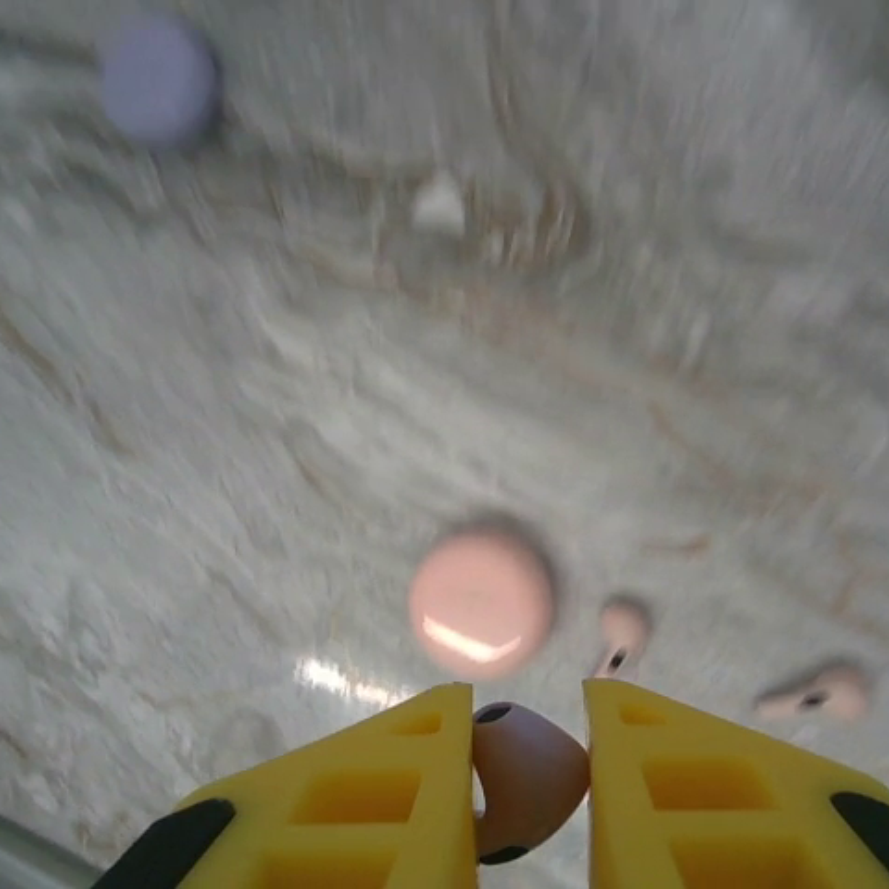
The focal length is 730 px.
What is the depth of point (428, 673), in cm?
25.9
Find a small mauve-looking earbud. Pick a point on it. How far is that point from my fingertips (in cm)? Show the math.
Where the fingertips would meet: pixel (531, 719), depth ≈ 9.3 cm
Small mauve-looking earbud: pixel (532, 776), depth ≈ 8.3 cm
Forward = object depth - fingertip depth = 8.3 - 9.3 = -1.0 cm
Right of the fingertips ≈ 0.0 cm
Down from the fingertips ≈ 0.3 cm
Total distance = sqrt(forward^2 + right^2 + down^2) = sqrt((-1.0)^2 + 0.0^2 + 0.3^2) = 1.0 cm
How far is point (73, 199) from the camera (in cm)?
31.0
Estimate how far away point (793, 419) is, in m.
0.230
